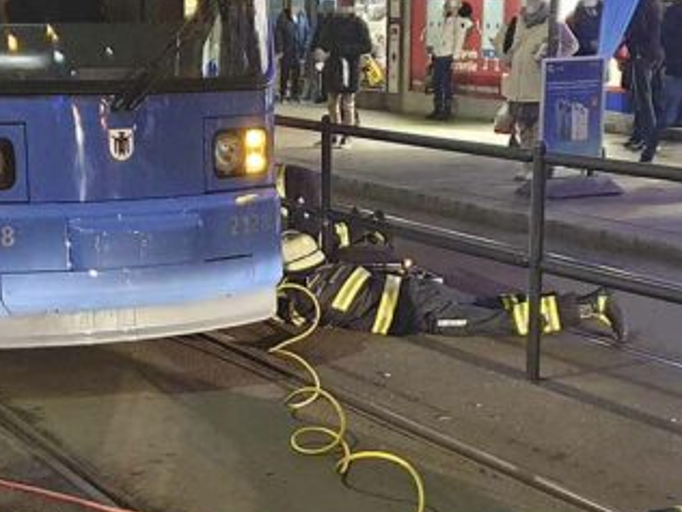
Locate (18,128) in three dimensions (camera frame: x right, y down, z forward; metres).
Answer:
(-1.45, -0.58, 6.38)

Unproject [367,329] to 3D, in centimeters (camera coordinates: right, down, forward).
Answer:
(16, 43, 845)

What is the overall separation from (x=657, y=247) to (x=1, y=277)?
21.2 feet

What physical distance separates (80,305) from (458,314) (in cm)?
271

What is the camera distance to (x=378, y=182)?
14995mm

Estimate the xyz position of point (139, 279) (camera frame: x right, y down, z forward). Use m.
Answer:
(-0.93, 0.11, 6.56)

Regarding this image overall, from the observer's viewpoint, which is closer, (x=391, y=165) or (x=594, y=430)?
(x=594, y=430)

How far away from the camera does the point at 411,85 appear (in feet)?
74.5

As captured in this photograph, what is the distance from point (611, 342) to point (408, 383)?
1.44m

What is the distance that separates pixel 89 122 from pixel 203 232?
0.75 m

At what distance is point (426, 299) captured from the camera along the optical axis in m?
8.45

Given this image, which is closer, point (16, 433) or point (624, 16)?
point (16, 433)

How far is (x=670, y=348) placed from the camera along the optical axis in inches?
326

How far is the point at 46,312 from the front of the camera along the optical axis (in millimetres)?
6389

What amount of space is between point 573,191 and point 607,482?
26.9 feet

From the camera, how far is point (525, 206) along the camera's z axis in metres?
13.2

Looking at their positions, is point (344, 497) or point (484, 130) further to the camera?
point (484, 130)

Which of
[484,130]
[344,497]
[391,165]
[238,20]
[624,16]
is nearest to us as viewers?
[344,497]

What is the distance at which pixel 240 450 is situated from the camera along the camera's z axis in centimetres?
633

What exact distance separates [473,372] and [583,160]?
49.0 inches

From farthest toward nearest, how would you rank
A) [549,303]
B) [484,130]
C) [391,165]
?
[484,130], [391,165], [549,303]

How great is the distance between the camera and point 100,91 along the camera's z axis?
6.52 metres

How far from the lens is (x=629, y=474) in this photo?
608 centimetres
